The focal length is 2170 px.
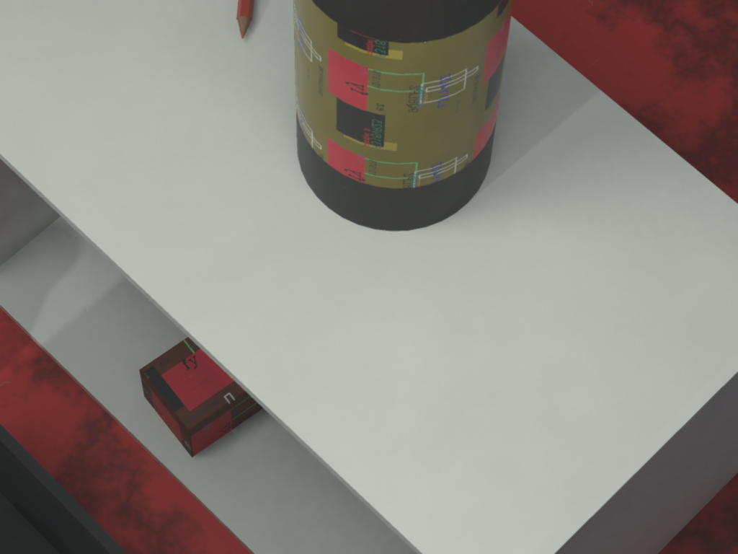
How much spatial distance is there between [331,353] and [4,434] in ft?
0.632

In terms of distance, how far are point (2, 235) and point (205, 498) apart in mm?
182

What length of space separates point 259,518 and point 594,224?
0.921 feet

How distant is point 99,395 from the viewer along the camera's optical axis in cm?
116.9

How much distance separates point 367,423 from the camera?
92.0 cm

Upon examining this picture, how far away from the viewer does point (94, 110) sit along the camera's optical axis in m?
0.984

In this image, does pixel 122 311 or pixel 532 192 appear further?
pixel 122 311

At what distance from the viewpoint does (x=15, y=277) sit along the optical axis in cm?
119.9

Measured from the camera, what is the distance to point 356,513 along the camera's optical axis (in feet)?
3.749

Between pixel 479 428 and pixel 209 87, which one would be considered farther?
pixel 209 87

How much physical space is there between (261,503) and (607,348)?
0.905 feet

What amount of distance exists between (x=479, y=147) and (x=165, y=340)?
31.5 cm

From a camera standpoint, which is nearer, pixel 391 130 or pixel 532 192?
pixel 391 130

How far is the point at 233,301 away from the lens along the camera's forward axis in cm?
94.3

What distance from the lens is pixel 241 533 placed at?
1137 mm

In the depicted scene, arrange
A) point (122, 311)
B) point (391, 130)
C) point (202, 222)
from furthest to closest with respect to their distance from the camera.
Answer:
point (122, 311)
point (202, 222)
point (391, 130)

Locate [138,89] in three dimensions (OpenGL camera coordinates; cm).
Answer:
(-10.5, 8.5, -98.9)

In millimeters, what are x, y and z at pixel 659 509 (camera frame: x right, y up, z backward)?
(139, -111, -1038)

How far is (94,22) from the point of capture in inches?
39.56

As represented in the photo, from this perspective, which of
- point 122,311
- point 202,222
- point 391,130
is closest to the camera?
point 391,130

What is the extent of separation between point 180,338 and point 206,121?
0.229 meters

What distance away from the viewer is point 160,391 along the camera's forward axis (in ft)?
3.709

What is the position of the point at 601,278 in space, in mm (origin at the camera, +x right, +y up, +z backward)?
(102, -1, -952)
